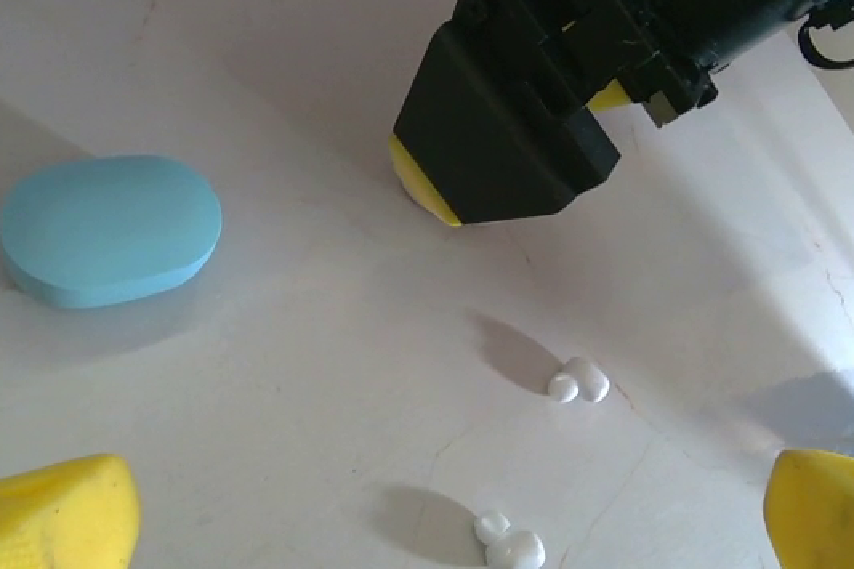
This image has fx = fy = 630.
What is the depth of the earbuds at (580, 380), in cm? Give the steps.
Real size ≈ 2.5 cm
Edges: (550, 380), (608, 380)
Size in pixels = 608 - 550 = 58 px
Distance from the camera = focal length · real size / size in pixels = 630 · 2.5 / 58 = 27.2 cm
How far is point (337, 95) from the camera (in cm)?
27.4
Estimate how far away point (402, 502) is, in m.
0.217
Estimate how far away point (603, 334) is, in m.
0.299
